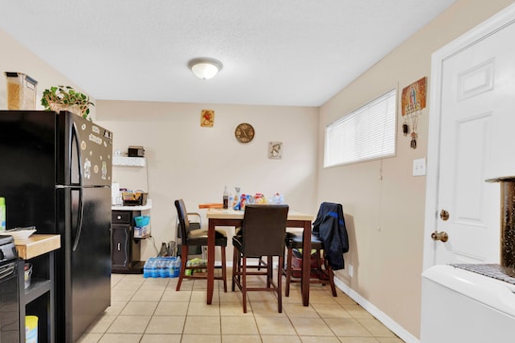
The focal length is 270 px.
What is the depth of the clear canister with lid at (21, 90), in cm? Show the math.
Edges: (20, 72), (20, 110)
Actual size ≈ 26.5 cm
Apparent size = 110 − 72 = 38 px
Distance from the camera = focal length × actual size / apparent size = 270 × 26.5 / 38 = 188.3 cm
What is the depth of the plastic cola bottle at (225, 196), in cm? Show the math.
Edges: (225, 186), (225, 209)
Actual size ≈ 27.6 cm
Apparent size = 209 − 186 = 23 px
Distance from the camera = focal length × actual size / apparent size = 270 × 27.6 / 23 = 324.0 cm
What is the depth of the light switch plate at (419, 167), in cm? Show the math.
Edges: (419, 158), (419, 176)
Actual size ≈ 13.5 cm
Apparent size = 176 − 158 = 18 px
Distance from the camera = focal length × actual size / apparent size = 270 × 13.5 / 18 = 202.5 cm
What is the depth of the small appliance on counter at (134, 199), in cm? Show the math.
Edges: (121, 198), (147, 198)
Actual size ≈ 35.5 cm
Apparent size = 147 − 121 = 26 px
Distance from the camera = focal length × actual size / apparent size = 270 × 35.5 / 26 = 368.7 cm
